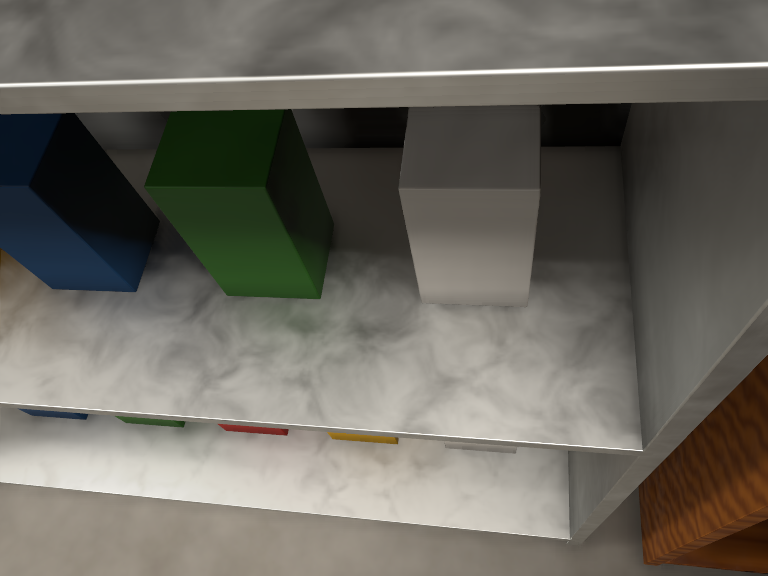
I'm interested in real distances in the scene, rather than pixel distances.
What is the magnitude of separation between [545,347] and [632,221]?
0.160 meters

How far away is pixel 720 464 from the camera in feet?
2.460

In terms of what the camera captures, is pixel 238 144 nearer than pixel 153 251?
Yes

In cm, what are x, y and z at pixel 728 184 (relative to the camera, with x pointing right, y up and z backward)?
(20.4, 6.1, -37.8)

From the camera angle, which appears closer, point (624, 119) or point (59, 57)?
point (59, 57)

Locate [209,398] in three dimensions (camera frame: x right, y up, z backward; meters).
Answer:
(-0.181, -0.115, -0.662)

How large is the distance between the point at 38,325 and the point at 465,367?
1.613ft

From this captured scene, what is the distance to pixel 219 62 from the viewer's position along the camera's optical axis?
0.231 meters

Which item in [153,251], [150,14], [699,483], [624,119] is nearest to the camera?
[150,14]

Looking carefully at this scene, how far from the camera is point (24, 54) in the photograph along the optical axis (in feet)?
0.818

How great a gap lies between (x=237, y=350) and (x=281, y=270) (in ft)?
0.350

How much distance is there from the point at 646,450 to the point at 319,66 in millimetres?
485

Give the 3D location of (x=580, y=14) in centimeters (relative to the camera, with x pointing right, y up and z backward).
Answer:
(6.6, 9.3, -21.6)

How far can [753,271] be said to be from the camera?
0.336 meters

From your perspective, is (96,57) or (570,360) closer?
(96,57)

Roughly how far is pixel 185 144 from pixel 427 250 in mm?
233

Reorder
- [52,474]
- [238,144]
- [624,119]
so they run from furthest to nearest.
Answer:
1. [52,474]
2. [624,119]
3. [238,144]

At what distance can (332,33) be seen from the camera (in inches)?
9.03

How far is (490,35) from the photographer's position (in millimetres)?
217

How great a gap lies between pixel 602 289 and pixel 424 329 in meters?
0.188

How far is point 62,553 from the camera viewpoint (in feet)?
4.163

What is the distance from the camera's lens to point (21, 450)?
4.347ft

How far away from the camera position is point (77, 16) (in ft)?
0.840
